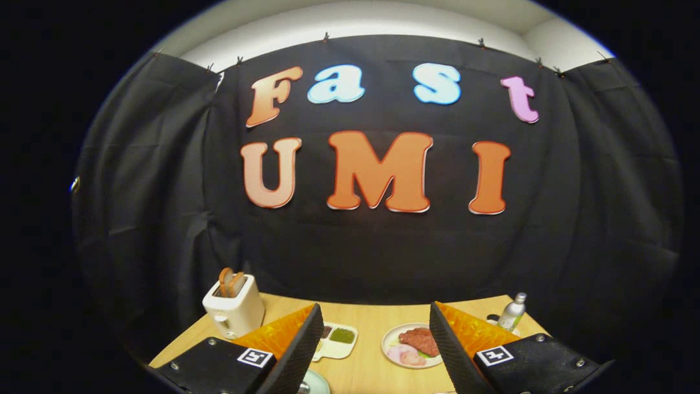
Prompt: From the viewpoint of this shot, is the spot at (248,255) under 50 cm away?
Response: no

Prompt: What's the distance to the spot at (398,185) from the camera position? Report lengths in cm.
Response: about 71.2 cm

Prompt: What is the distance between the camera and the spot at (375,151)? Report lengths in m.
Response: about 0.726 m

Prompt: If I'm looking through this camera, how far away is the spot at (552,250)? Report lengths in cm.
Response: about 59.1 cm

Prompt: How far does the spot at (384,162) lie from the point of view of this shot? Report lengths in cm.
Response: about 71.5 cm

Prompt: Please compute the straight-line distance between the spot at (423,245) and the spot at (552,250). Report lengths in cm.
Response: about 65.2 cm

